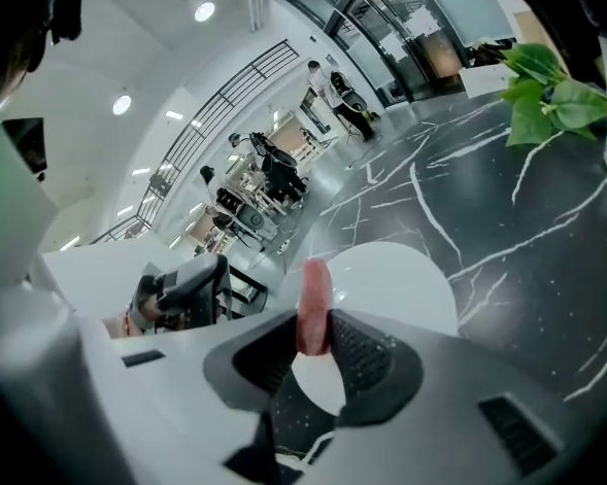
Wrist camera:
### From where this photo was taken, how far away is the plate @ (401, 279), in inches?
4.6 inches

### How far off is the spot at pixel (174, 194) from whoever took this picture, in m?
3.852 meters

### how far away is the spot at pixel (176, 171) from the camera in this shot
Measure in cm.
369.3 centimeters

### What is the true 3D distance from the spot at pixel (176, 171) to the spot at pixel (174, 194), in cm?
68.6 centimeters

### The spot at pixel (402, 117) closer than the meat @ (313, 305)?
nope

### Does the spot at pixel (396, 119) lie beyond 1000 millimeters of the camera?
yep

